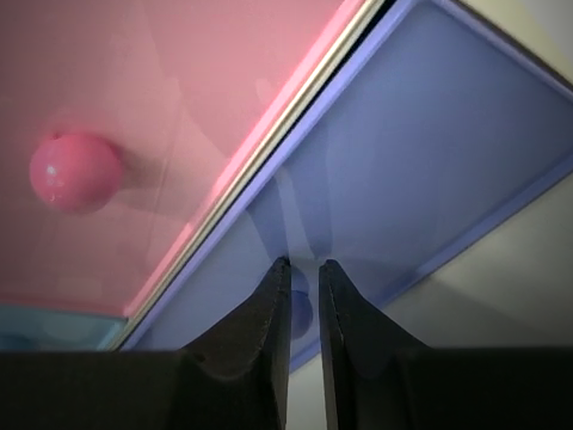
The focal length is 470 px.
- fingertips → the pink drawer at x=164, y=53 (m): 0.081
